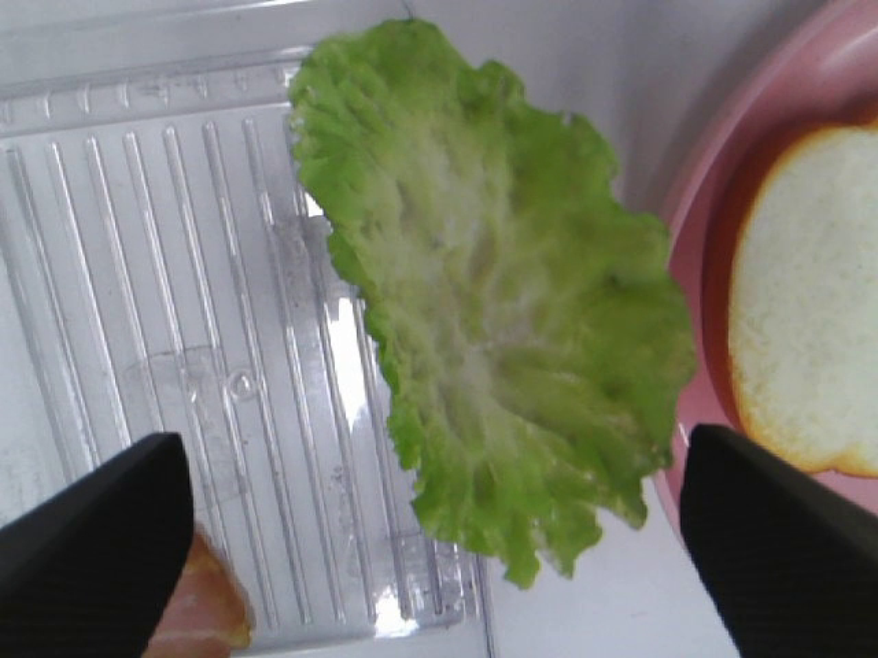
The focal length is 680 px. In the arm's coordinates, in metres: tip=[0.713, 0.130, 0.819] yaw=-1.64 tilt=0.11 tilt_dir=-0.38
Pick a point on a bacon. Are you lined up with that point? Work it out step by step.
Bacon: at (206, 624)
Going straight down, the gripper lands at: (428, 393)
Gap right in the image ~ -0.068 m
Gap up in the image ~ -0.098 m
Image right, in the arm's axes = (cos(yaw), sin(yaw)) = (cos(-1.64), sin(-1.64)) = (-0.069, -0.998)
Image up, in the arm's axes = (-sin(yaw), cos(yaw)) = (0.998, -0.069)
Move = gap right * image right + gap up * image up = -0.068 * (-0.069, -0.998) + (-0.098) * (0.998, -0.069) = (-0.093, 0.075) m
Goal = tip + move = (0.713, 0.130) + (-0.093, 0.075) = (0.620, 0.205) m
Length of the move = sqrt((-0.093)**2 + 0.075**2) = 0.119 m
Lined up (within 0.02 m)? 0.119 >= 0.02, so no
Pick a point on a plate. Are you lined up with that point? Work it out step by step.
Plate: at (818, 76)
Going straight down, the gripper lands at: (428, 393)
Gap right in the image ~ 0.100 m
Gap up in the image ~ 0.074 m
Image right, in the arm's axes = (cos(yaw), sin(yaw)) = (cos(-1.64), sin(-1.64)) = (-0.069, -0.998)
Image up, in the arm's axes = (-sin(yaw), cos(yaw)) = (0.998, -0.069)
Move = gap right * image right + gap up * image up = 0.100 * (-0.069, -0.998) + 0.074 * (0.998, -0.069) = (0.067, -0.105) m
Goal = tip + move = (0.713, 0.130) + (0.067, -0.105) = (0.780, 0.025) m
Length of the move = sqrt(0.067**2 + (-0.105)**2) = 0.125 m
Lined up (within 0.02 m)? 0.125 >= 0.02, so no
